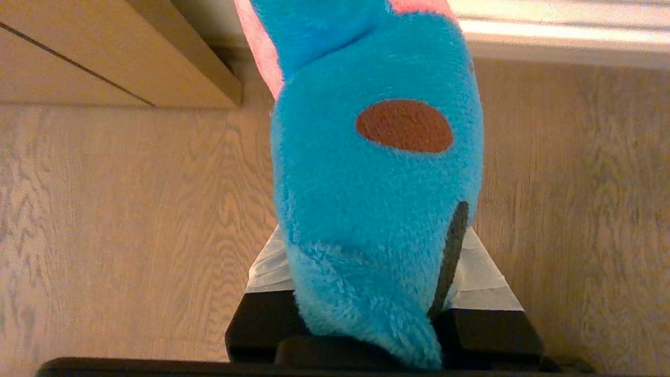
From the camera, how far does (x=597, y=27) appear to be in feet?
1.75

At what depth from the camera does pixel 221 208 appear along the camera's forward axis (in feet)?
1.95

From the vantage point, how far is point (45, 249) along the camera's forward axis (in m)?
0.61

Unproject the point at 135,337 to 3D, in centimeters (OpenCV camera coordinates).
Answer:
(-35.1, 25.5, 59.4)

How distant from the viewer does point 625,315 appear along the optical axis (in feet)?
1.89

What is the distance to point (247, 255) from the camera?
1.934 feet

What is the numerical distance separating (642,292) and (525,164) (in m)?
0.29

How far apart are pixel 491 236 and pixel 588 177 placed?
199mm

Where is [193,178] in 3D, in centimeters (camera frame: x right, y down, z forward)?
(-24.8, -2.4, 59.7)

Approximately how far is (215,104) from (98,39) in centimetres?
22.3

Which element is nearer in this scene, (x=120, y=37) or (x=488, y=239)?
(x=120, y=37)

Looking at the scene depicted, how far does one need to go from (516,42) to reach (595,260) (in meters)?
0.40

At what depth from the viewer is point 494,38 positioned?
550 mm

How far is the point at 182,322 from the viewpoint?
591 millimetres

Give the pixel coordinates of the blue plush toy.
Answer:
(366, 210)

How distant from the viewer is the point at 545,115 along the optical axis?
59.5 centimetres

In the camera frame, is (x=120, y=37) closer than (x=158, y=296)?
Yes
